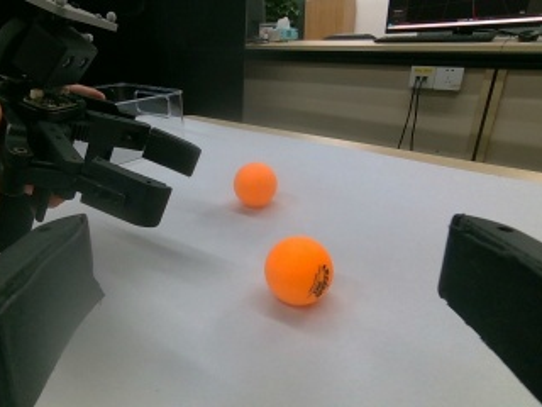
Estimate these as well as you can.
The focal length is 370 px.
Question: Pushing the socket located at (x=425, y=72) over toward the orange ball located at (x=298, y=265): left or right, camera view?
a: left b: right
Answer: a

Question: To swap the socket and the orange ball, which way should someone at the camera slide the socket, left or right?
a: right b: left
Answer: b

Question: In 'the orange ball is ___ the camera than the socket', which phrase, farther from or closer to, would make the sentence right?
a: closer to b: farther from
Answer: a

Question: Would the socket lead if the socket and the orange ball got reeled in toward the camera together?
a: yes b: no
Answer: b

